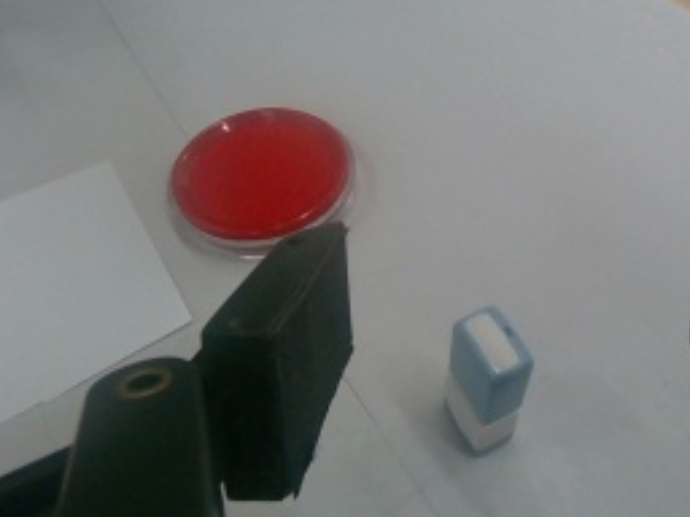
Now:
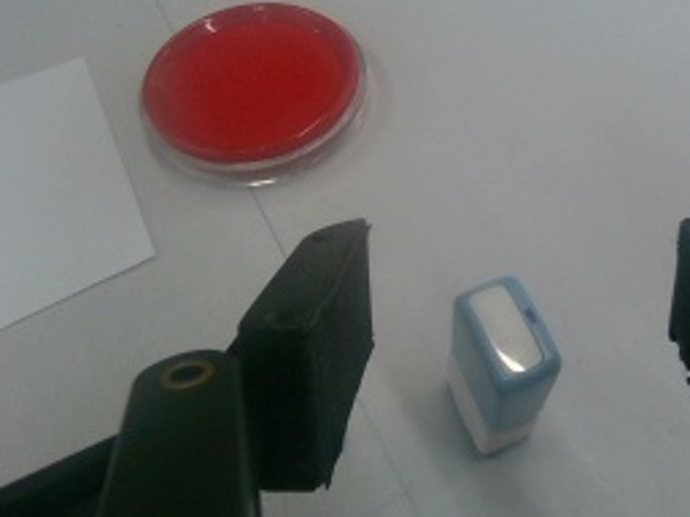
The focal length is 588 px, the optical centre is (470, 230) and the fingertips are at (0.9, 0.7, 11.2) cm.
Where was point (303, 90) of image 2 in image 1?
[304, 177]
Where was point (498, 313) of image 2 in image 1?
[487, 332]
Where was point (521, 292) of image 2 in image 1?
[501, 315]
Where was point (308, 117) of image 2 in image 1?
[310, 199]
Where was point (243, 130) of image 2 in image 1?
[257, 213]
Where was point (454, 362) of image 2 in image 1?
[451, 377]
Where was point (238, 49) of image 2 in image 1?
[249, 146]
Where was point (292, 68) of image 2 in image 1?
[295, 160]
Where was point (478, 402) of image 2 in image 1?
[473, 403]
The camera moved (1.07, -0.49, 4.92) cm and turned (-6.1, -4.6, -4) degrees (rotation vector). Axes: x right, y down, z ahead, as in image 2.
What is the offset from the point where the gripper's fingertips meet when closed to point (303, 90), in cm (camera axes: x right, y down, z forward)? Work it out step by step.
Same point in image 1: (304, 177)
Lens distortion: small
Corrected for the turn = (304, 177) rotated by (6.1, 4.6, 4) degrees = (358, 105)
Disparity in x = 358 - 303 = 55 px
Pixels from centre = 358 - 470 = -112 px
Depth = (focal length × move right - pixels from centre × move ahead) / disparity = (588 × 1.07 - (-112) × 4.92) / 55 = (629.16 - (-551.04)) / 55 = 1180.2 / 55 = 21.5 cm
Right of the camera = (x - centre x) × depth / focal length = (303 - 470) × 21.5 / 588 = -6.1 cm
Down from the camera = (y - centre y) × depth / focal length = (90 - 230) × 21.5 / 588 = -5.1 cm
Offset = (right, down, depth) - fingertips = (-6.1, -5.1, 21.5) - (0.9, 0.7, 11.2) = (-7.0, -5.8, 10.3) cm
Between the fingers? no
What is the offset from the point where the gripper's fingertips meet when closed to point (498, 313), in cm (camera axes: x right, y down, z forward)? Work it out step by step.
Same point in image 1: (487, 332)
Lens distortion: small
Corrected for the turn = (487, 332) rotated by (6.1, 4.6, 4) degrees = (529, 271)
Disparity in y = 271 - 313 = -42 px
Pixels from centre = 271 - 230 = 41 px
Depth = (focal length × move down - pixels from centre × move ahead) / disparity = (588 × (-0.49) - 41 × 4.92) / (-42) = (-288.12 - 201.72) / (-42) = -489.84 / (-42) = 11.7 cm
Right of the camera = (x - centre x) × depth / focal length = (498 - 470) × 11.7 / 588 = 0.6 cm
Down from the camera = (y - centre y) × depth / focal length = (313 - 230) × 11.7 / 588 = 1.7 cm
Offset = (right, down, depth) - fingertips = (0.6, 1.7, 11.7) - (0.9, 0.7, 11.2) = (-0.3, 1.0, 0.5) cm
Between the fingers? maybe
